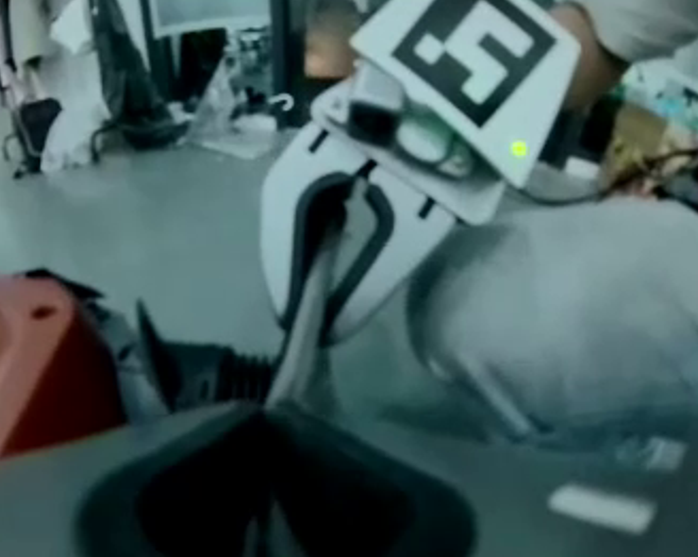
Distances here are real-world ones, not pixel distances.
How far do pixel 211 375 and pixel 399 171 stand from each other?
13.3 centimetres

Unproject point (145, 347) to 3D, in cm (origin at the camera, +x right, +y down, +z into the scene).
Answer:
(-8.1, 3.1, 11.2)

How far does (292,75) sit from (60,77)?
1400 mm

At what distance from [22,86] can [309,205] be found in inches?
94.14

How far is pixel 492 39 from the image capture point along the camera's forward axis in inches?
4.16

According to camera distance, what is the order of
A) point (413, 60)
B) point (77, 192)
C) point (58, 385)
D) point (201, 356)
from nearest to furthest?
point (58, 385) → point (413, 60) → point (201, 356) → point (77, 192)

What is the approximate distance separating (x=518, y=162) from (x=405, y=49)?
0.207 ft

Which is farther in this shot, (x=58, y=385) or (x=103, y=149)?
(x=103, y=149)

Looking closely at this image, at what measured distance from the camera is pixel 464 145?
5.45 inches

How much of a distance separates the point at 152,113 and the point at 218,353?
6.401ft

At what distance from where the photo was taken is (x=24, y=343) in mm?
85

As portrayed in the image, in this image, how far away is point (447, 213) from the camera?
0.16 m

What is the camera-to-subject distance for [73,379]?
94mm

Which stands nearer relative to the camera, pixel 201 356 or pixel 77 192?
pixel 201 356

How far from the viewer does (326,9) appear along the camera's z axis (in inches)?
54.55

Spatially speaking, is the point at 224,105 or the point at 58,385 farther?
the point at 224,105

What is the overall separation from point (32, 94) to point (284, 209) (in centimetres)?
237.9

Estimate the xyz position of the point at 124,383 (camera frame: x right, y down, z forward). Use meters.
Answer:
(-0.103, 0.054, 0.125)

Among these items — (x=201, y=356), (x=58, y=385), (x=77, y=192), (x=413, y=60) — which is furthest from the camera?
(x=77, y=192)

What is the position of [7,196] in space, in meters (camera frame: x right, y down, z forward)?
(-1.648, -0.377, 0.963)

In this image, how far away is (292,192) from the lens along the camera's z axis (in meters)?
0.15

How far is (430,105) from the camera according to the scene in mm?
119

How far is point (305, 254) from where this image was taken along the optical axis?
0.540ft
